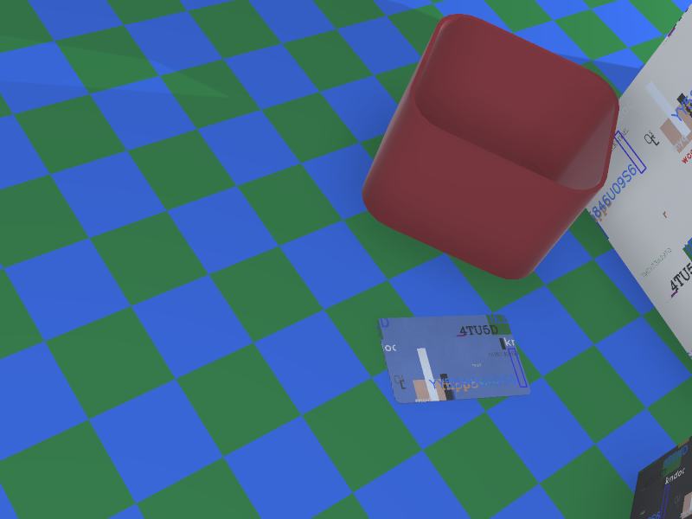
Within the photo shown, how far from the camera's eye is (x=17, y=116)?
0.533 metres

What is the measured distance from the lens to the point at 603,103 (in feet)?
1.875

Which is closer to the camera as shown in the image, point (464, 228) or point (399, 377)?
point (399, 377)

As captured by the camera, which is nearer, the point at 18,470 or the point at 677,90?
the point at 18,470

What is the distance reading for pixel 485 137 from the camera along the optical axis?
632 mm

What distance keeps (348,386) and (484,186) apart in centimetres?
13.8

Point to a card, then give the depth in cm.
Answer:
(451, 358), 52.5 cm

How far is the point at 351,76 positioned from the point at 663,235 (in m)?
0.236

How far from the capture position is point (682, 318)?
577 millimetres

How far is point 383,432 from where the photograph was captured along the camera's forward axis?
1.594ft

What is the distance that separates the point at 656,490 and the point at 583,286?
148mm

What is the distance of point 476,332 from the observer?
21.28 inches

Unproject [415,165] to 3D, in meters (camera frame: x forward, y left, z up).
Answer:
(0.522, -0.040, 0.054)

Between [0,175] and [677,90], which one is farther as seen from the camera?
[677,90]

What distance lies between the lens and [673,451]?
0.489 m

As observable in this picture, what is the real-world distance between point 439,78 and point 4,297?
1.019ft

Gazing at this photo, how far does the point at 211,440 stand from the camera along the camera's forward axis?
1.493ft

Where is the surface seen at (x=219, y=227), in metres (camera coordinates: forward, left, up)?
(0.530, 0.074, 0.019)
